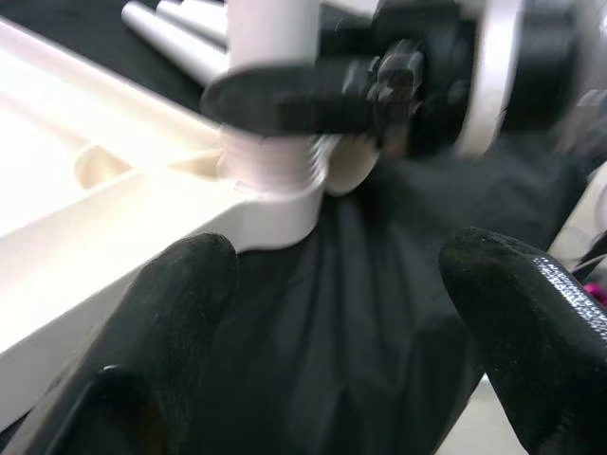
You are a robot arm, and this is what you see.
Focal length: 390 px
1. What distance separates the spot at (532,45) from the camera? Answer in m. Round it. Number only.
0.11
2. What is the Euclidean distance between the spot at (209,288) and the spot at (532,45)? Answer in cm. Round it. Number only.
12
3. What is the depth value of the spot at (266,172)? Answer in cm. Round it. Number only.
18
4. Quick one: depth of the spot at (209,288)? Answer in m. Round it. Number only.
0.08
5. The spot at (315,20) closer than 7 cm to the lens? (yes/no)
no
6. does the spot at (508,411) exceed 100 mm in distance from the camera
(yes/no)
no
